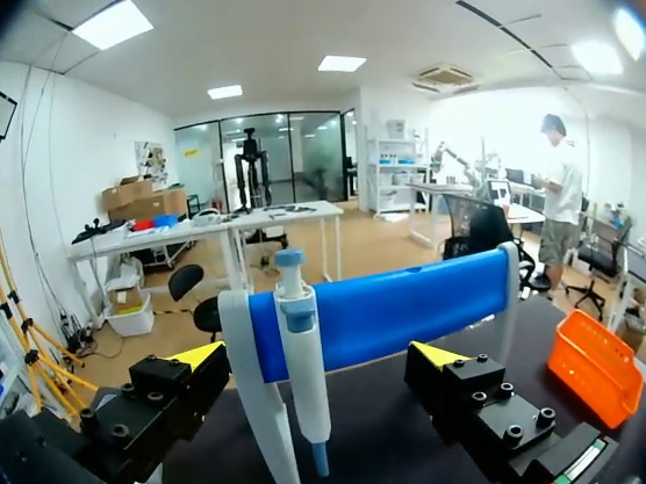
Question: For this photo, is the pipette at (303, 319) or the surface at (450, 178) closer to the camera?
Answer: That's the pipette at (303, 319).

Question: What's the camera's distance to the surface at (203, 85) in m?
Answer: Estimated at 3.10 m.

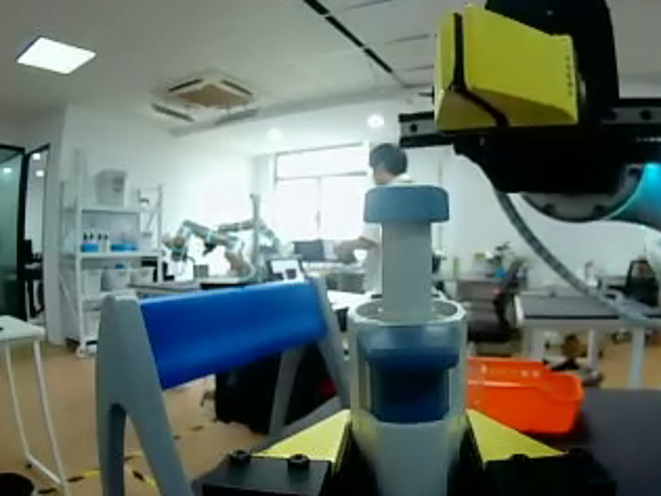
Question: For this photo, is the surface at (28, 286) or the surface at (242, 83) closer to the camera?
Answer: That's the surface at (242, 83).

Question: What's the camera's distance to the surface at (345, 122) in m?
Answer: Estimated at 5.11 m.

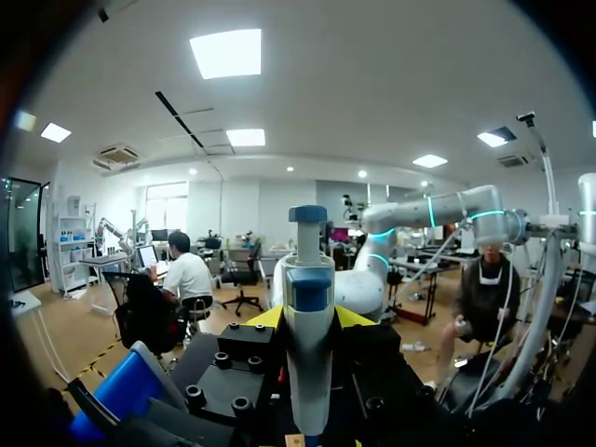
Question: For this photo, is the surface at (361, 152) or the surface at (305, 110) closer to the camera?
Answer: That's the surface at (305, 110).

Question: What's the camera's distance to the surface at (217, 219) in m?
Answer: Estimated at 4.82 m.

